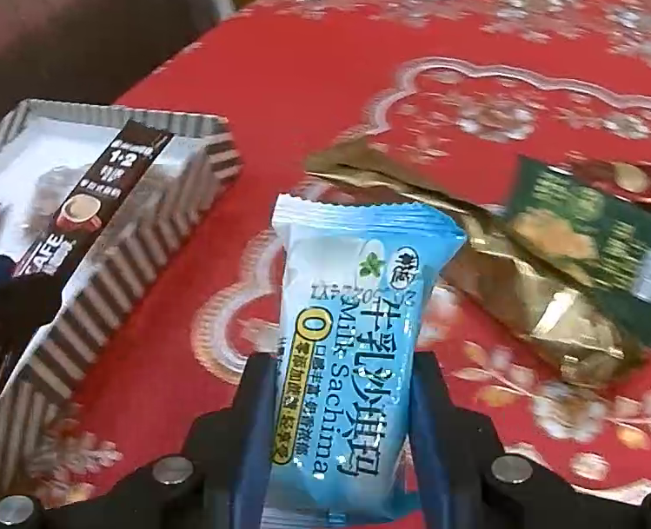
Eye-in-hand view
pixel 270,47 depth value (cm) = 43.1
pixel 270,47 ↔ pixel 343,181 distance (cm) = 24.3
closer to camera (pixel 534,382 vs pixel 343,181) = pixel 534,382
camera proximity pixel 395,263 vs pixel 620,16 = pixel 395,263
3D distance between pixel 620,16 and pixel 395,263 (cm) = 41.5
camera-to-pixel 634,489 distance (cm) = 16.3
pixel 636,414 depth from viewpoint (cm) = 18.1
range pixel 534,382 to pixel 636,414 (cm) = 4.5
